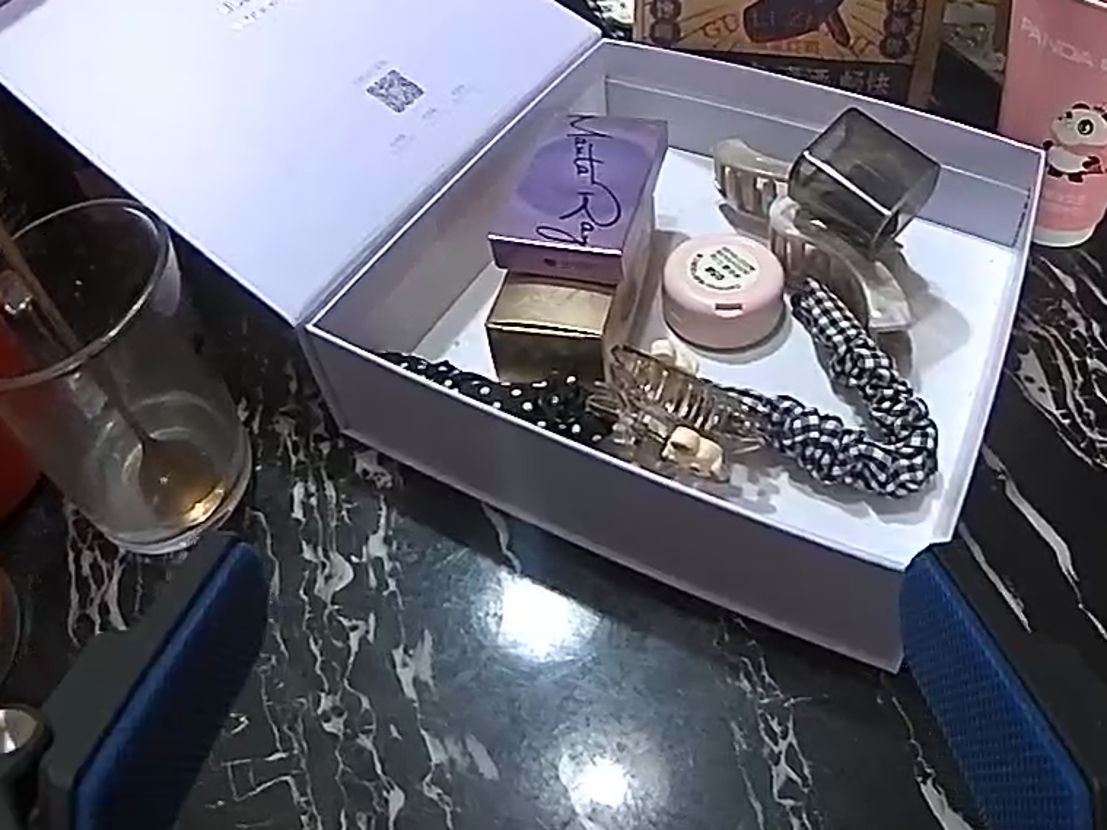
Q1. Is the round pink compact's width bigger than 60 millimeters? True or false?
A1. false

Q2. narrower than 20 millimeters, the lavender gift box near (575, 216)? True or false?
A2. false

